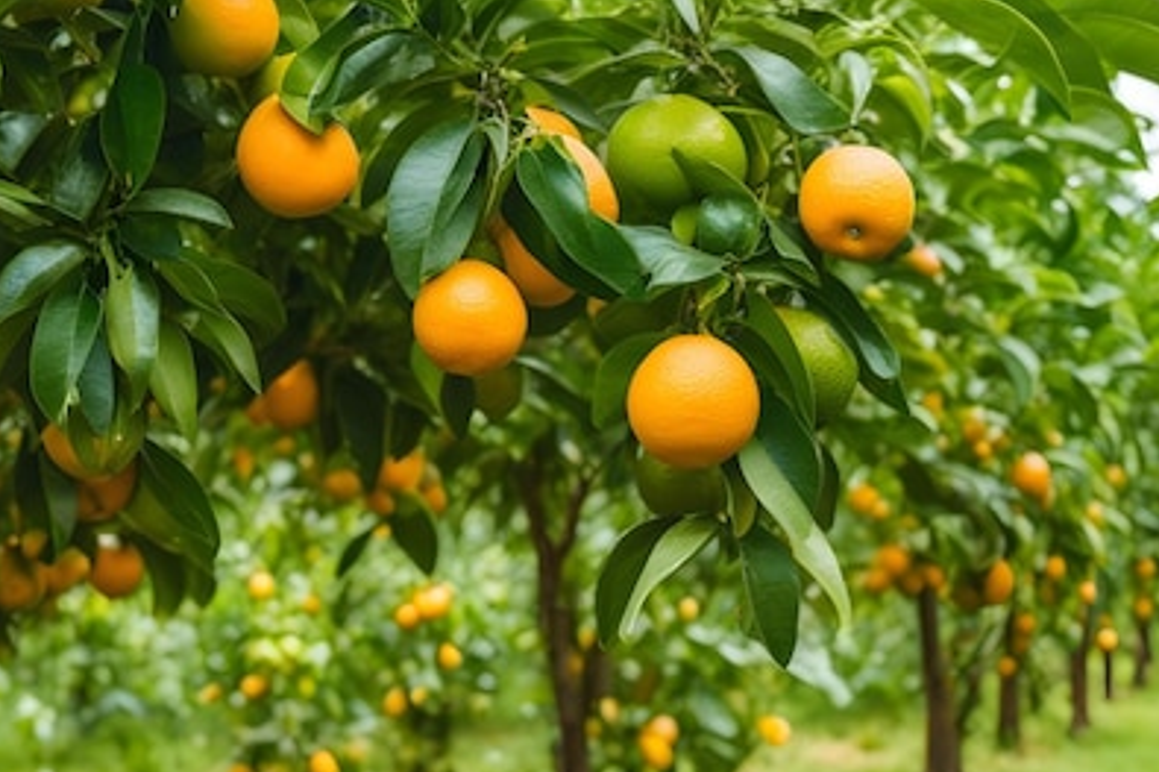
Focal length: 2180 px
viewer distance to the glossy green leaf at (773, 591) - 119cm
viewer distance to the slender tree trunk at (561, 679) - 352cm
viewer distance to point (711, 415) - 117cm
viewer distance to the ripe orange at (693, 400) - 117cm
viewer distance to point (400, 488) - 196cm
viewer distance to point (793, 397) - 121cm
